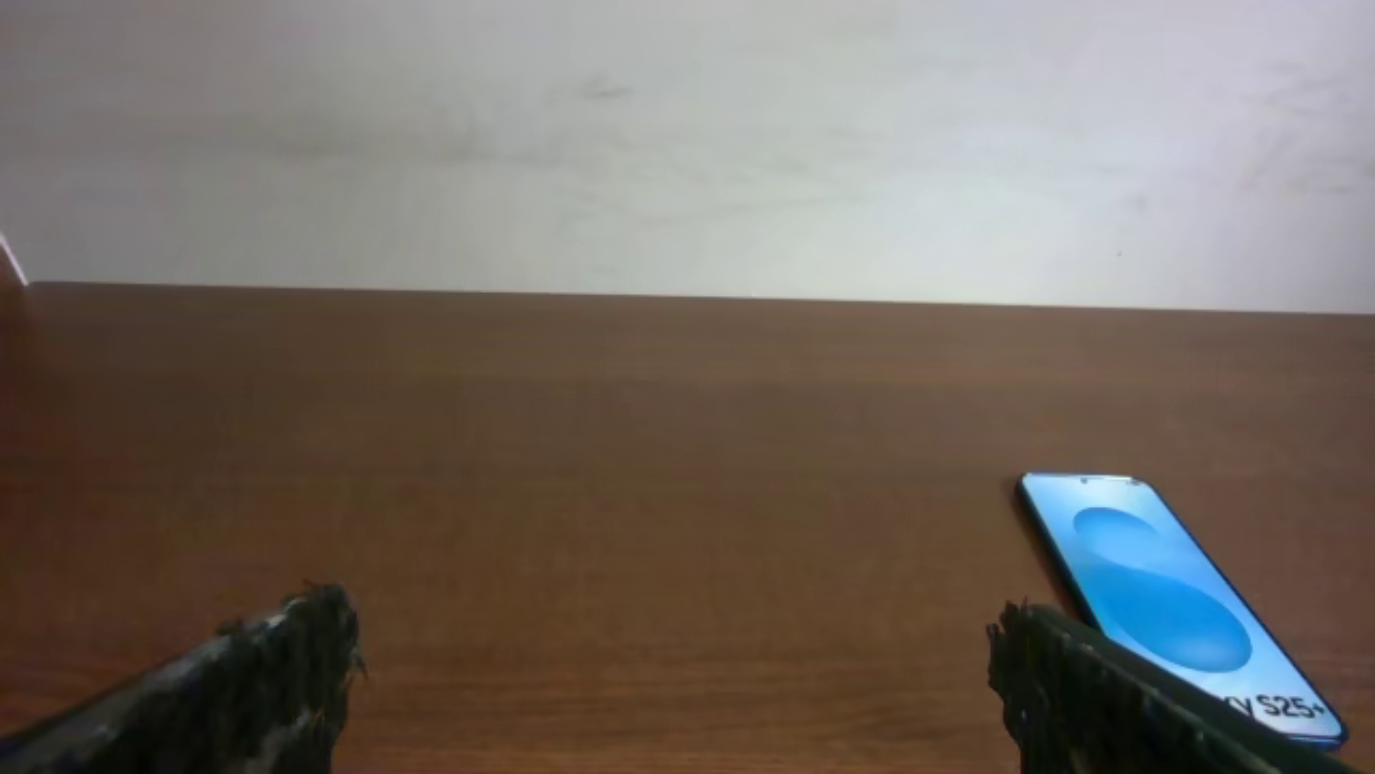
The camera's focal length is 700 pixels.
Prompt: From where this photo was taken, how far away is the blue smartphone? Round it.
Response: 0.33 m

